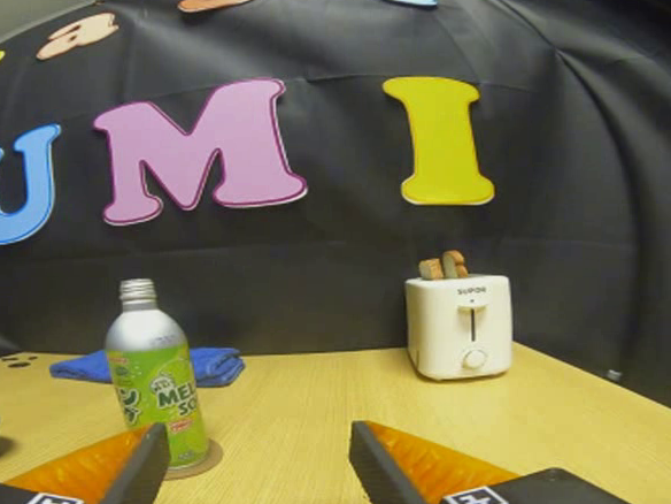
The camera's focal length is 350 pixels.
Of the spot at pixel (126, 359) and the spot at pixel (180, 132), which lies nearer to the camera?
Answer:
the spot at pixel (126, 359)
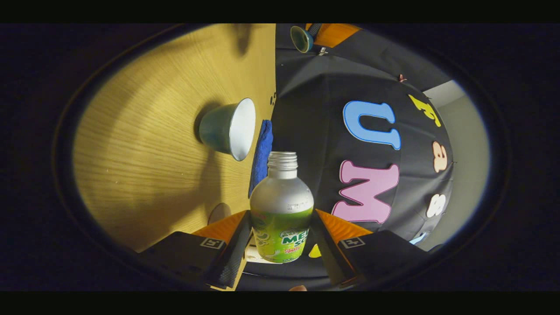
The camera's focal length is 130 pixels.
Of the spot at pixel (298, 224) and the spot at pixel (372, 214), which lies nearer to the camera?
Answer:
the spot at pixel (298, 224)
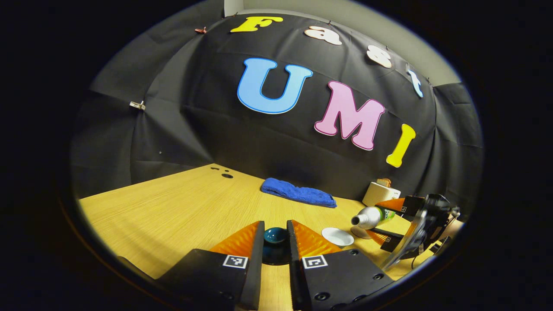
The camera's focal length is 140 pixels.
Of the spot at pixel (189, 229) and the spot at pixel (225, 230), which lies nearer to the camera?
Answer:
the spot at pixel (189, 229)
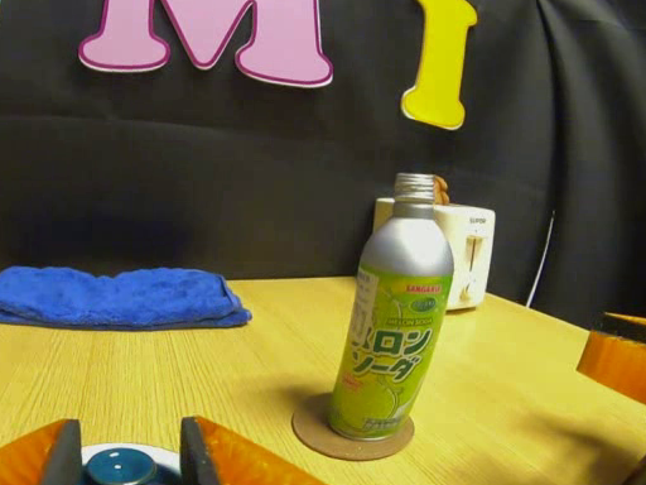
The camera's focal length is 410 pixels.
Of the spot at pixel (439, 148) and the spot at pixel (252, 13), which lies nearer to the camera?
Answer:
the spot at pixel (252, 13)
